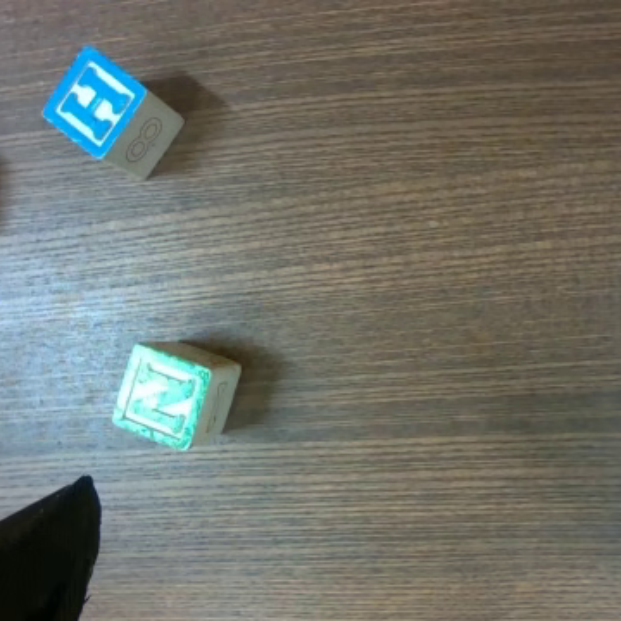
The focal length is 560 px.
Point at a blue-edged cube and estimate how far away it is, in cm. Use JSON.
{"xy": [104, 109], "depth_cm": 19.2}
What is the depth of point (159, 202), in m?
0.22
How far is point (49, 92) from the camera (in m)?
0.23
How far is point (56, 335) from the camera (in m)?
0.23
